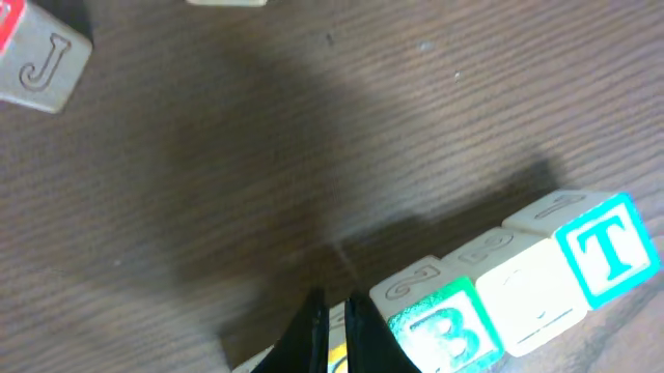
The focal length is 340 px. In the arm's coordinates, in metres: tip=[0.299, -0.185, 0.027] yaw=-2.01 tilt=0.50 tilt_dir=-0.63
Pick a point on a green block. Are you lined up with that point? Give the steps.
Green block: pixel (443, 331)
Where the gripper would land: (322, 276)
Error right in the image: about 0.036 m
Error up in the image: about -0.011 m
Image right, in the arm's axes = (cos(yaw), sin(yaw)) = (cos(-2.01), sin(-2.01)) = (-0.425, -0.905)
Image up, in the arm's axes = (-sin(yaw), cos(yaw)) = (0.905, -0.425)
Move = error right * image right + error up * image up = 0.036 * (-0.425, -0.905) + (-0.011) * (0.905, -0.425) = (-0.025, -0.028) m
Target = tip + move = (0.299, -0.185) + (-0.025, -0.028) = (0.274, -0.213) m
Distance to move = sqrt((-0.025)^2 + (-0.028)^2) = 0.038 m
Lined up (within 0.02 m)? 0.038 >= 0.02, so no
